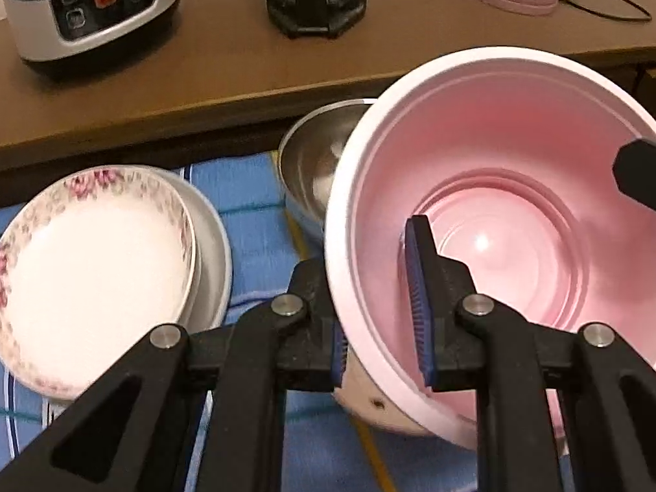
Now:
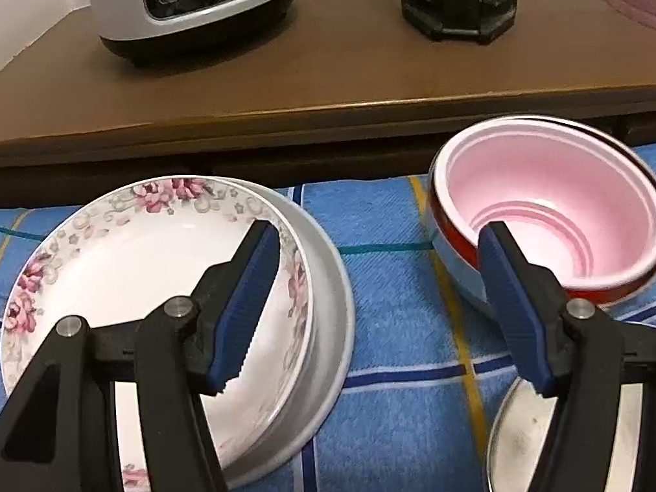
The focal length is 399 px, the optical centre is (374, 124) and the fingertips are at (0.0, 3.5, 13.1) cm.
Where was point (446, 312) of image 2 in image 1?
[296, 249]
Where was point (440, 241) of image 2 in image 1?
[289, 199]
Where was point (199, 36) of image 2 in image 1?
[103, 52]
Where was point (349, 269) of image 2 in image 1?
[225, 224]
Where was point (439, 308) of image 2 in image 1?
[291, 247]
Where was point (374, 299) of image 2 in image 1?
[244, 244]
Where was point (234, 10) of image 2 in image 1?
[129, 27]
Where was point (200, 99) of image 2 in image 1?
[107, 104]
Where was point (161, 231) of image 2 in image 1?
[90, 212]
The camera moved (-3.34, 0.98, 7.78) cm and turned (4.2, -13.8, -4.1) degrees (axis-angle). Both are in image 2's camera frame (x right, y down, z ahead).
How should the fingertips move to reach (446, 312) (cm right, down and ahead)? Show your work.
Same point in image 1: (296, 249)
Lens distortion: too large to triangulate
Depth ≈ 18.3 cm
Right of the camera ≈ 3.6 cm
Down from the camera ≈ 9.5 cm
Offset = (right, down, depth) - fingertips = (3.6, 9.5, 18.3) - (0.0, 3.5, 13.1) = (3.6, 6.0, 5.2) cm
Between the fingers? no
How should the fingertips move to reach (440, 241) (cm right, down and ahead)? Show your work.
Same point in image 1: (289, 199)
Lens distortion: too large to triangulate
Depth ≈ 15.9 cm
Right of the camera ≈ 2.7 cm
Down from the camera ≈ 4.9 cm
Offset = (right, down, depth) - fingertips = (2.7, 4.9, 15.9) - (0.0, 3.5, 13.1) = (2.7, 1.4, 2.8) cm
Between the fingers? no
